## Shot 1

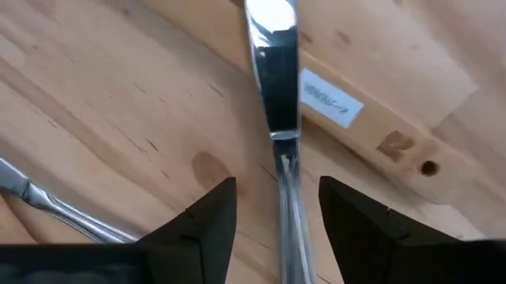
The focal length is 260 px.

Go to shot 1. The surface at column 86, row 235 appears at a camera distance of 142 mm.
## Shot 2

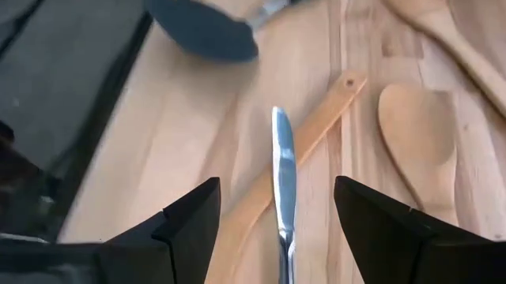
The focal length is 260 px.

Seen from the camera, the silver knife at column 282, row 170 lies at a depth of 212 mm.
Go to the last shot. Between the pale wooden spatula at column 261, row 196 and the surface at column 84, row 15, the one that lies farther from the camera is the surface at column 84, row 15.
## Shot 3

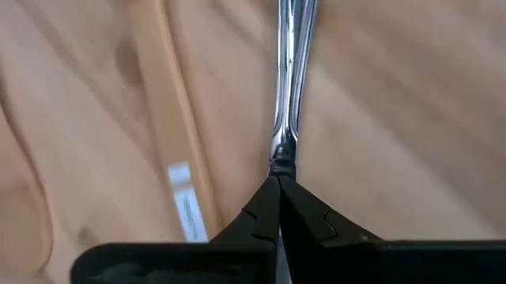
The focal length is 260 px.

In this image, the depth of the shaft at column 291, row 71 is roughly 101 mm.
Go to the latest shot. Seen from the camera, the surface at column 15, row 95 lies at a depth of 141 mm.
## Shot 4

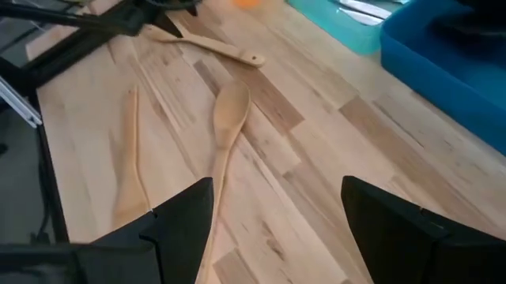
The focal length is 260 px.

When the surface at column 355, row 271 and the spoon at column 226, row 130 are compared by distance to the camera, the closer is the surface at column 355, row 271.
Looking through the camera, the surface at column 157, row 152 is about 422 mm away.
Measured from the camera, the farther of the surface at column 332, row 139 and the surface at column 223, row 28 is the surface at column 223, row 28.
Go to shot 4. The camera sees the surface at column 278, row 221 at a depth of 332 mm.
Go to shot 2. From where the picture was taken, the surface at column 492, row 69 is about 249 mm away.
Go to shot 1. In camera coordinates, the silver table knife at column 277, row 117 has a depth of 106 mm.
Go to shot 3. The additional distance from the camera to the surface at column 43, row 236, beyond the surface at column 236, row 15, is 41 mm.
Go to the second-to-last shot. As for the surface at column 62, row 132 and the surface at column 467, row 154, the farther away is the surface at column 62, row 132.
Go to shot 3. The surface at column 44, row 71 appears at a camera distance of 133 mm.
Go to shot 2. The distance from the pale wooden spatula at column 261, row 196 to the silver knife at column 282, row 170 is 28 mm.
